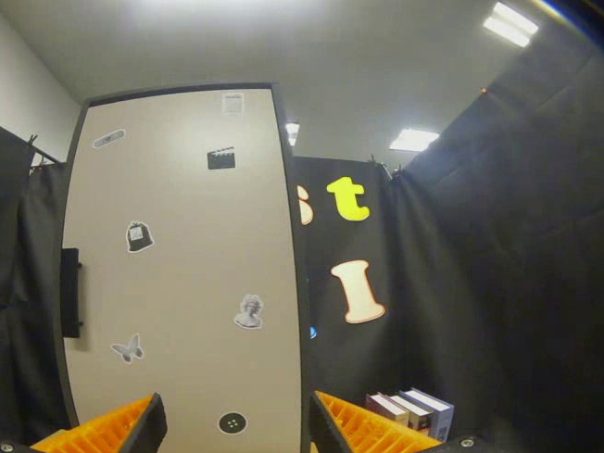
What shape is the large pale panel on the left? It is a tall rectangle.
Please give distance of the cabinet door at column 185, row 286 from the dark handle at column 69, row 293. 6.7 inches
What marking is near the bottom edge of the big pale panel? A dark button sticker
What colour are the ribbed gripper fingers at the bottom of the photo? Orange
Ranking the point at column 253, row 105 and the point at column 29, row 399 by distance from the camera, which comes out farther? the point at column 29, row 399
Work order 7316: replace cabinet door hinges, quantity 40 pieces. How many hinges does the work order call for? 40 pieces
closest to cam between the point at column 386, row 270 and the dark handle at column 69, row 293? the dark handle at column 69, row 293
